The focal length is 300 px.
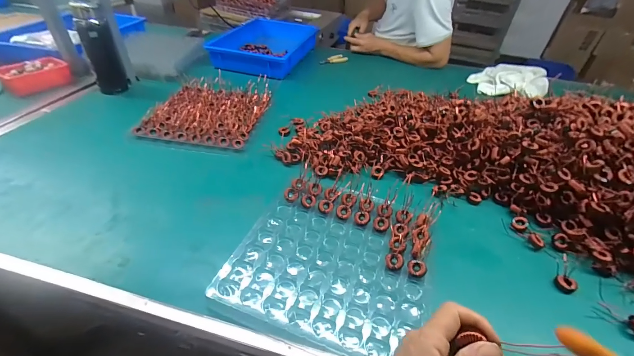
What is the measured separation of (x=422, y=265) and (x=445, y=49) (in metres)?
0.93

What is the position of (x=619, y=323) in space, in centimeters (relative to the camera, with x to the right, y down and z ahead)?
(41.7, 20.2, 40.9)

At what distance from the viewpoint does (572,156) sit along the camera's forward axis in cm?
52.2

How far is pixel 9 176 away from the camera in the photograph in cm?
56.2

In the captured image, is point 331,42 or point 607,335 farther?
point 331,42

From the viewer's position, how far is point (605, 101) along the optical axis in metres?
0.56

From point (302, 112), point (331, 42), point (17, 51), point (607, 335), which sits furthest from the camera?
point (331, 42)

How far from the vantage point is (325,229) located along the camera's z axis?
502mm

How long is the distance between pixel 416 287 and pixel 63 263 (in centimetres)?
51.9

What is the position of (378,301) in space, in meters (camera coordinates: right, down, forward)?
(0.085, 0.171, 0.409)

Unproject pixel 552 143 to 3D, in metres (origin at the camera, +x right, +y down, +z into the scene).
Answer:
(0.443, -0.066, 0.557)

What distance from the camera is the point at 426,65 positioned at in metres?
1.13

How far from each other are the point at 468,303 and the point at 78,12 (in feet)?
3.48

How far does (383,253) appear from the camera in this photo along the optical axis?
18.55 inches

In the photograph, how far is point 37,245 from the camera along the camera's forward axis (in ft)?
1.50

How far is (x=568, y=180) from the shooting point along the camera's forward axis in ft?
1.69

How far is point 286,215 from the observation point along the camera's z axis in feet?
1.71

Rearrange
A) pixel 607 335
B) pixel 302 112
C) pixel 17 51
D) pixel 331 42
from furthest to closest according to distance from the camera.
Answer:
pixel 331 42, pixel 17 51, pixel 302 112, pixel 607 335

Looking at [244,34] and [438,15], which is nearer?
[438,15]

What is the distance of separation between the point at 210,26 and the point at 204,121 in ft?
3.52

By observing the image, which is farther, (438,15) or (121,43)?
(438,15)

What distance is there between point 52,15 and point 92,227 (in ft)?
2.39

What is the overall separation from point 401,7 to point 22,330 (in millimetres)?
1666
